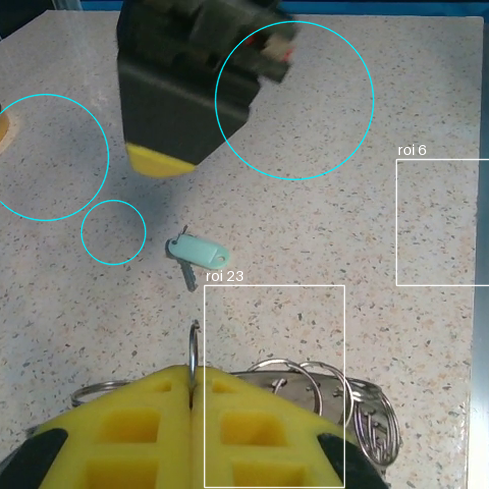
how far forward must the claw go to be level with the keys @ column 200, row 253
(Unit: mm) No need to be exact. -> 198 millimeters.
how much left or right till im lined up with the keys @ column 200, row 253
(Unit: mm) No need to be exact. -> Right by 5 millimeters.
